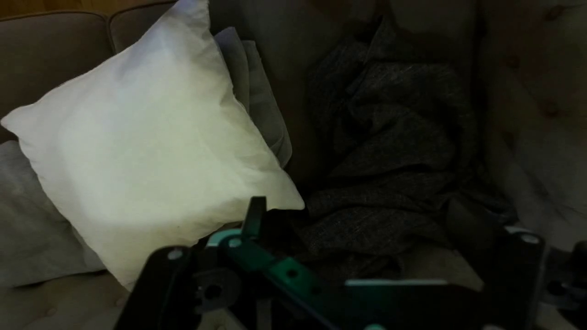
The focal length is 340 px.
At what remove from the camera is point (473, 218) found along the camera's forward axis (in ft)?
0.449

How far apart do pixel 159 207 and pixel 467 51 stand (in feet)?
2.315

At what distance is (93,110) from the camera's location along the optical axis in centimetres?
55.8

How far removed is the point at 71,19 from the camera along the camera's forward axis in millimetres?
737

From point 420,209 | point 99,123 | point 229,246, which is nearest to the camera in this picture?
point 229,246

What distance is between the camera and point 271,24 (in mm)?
707

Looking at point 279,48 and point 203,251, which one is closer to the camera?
point 203,251

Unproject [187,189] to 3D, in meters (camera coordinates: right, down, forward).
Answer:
(-0.181, 0.038, 0.570)

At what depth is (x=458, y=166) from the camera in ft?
2.508

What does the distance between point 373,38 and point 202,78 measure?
1.222ft

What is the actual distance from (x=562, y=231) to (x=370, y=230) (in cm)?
34.3

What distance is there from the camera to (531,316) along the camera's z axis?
7.4 centimetres

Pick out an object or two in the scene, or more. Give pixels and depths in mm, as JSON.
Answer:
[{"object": "dark blanket", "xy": [390, 151], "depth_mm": 692}, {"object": "white pillow", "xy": [151, 142], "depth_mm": 547}, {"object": "sofa", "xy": [50, 51], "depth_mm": 740}]

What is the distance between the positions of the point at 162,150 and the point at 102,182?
0.394ft

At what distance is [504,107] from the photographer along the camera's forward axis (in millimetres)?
697

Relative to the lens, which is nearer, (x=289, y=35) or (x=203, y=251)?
(x=203, y=251)

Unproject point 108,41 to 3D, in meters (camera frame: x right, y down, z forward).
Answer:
(-0.415, -0.279, 0.750)

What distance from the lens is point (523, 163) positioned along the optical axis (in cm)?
67.4
